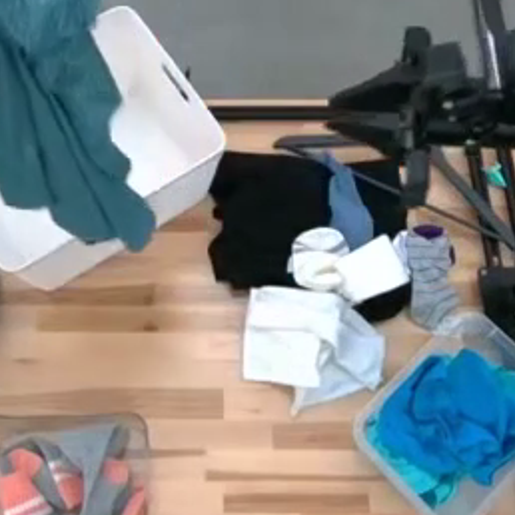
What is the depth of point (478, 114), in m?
0.576
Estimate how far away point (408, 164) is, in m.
0.558
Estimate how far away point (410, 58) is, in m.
0.649
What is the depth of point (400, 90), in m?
0.628
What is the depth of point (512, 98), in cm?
55.0
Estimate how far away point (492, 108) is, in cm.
58.0
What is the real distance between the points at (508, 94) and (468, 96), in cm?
4.6
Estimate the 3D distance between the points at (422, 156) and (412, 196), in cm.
3.8
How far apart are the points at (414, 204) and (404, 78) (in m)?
0.125
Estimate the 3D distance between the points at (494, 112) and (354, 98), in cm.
13.1
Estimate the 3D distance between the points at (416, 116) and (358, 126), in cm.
5.4
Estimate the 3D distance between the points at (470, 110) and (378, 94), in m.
0.112
